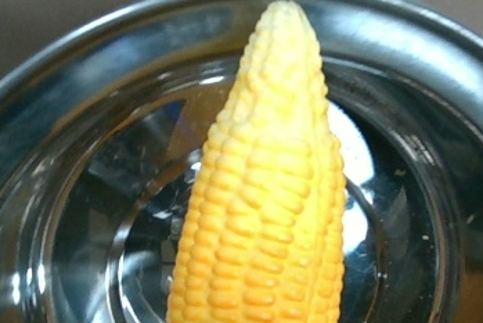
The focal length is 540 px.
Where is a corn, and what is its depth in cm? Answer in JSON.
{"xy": [258, 272], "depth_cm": 12.4}
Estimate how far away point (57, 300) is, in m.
0.221
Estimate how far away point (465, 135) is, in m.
0.180
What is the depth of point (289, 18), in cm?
13.0
